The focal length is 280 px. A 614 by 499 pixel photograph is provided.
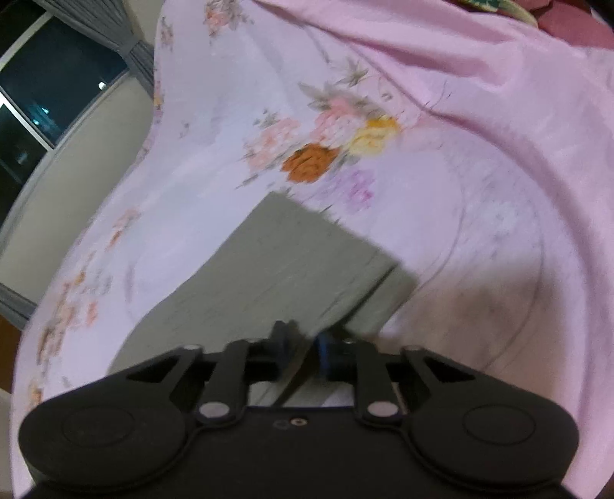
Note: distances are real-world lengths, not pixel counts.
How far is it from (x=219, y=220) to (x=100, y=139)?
182.4 centimetres

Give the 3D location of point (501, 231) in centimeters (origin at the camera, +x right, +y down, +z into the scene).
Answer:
(12.4, -1.7, 14.3)

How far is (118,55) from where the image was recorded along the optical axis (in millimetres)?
1250

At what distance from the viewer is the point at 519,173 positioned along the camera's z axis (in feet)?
0.503

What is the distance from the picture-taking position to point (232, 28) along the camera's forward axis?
30.3 centimetres

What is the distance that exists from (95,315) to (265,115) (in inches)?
16.20

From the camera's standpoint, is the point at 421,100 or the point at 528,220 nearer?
the point at 528,220

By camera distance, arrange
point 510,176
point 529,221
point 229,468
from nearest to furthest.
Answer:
point 229,468 < point 529,221 < point 510,176

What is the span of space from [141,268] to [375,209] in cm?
31.9

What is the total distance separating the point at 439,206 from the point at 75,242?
1.339 m

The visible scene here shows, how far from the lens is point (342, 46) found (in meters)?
0.257

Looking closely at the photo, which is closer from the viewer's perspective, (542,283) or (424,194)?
(542,283)

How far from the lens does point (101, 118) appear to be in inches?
54.15

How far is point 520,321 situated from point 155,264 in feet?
1.234

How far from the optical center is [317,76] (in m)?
0.289

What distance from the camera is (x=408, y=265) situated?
166 millimetres

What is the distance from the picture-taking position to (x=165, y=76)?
0.569 m

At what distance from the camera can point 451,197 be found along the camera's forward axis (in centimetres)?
17.8

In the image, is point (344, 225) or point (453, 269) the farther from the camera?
point (344, 225)

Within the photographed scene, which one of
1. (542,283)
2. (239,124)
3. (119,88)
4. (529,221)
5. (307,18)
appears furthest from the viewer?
(119,88)

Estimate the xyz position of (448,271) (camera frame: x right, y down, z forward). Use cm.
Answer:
(8.6, 0.7, 15.0)

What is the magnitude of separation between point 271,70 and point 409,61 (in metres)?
0.177

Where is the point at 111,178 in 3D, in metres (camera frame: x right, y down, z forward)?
(-1.272, -0.546, 1.574)
